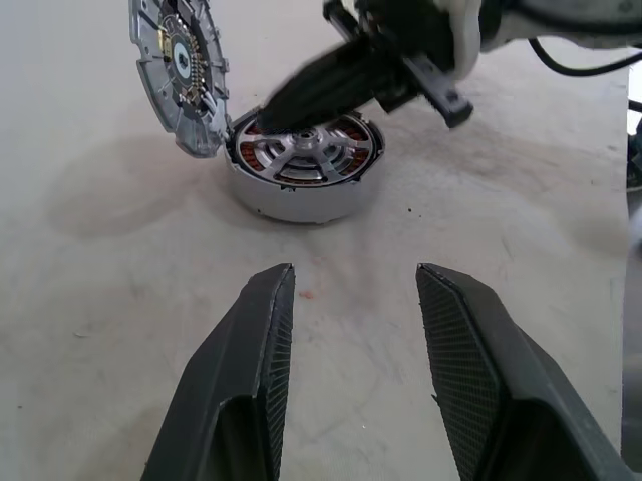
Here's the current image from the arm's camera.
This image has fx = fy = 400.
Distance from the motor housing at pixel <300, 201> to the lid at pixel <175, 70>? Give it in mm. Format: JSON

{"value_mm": 81}

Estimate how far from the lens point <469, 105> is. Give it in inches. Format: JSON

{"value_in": 6.8}

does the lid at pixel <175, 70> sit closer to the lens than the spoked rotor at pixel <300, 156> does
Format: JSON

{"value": true}

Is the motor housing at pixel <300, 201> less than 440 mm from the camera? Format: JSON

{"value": true}

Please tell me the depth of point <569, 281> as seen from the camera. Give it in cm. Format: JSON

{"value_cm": 19.3}

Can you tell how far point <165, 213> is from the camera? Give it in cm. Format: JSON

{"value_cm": 21.0}

